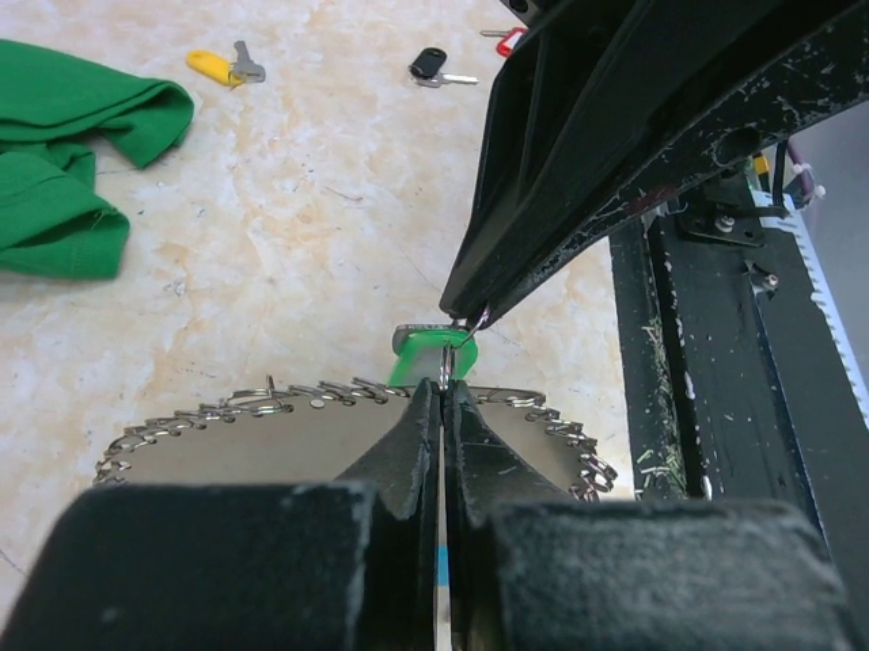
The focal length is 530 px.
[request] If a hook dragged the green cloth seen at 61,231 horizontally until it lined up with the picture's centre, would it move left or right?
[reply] right
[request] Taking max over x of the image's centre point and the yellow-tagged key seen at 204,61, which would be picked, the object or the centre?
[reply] the centre
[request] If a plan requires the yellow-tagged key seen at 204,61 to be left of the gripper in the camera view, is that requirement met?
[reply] yes
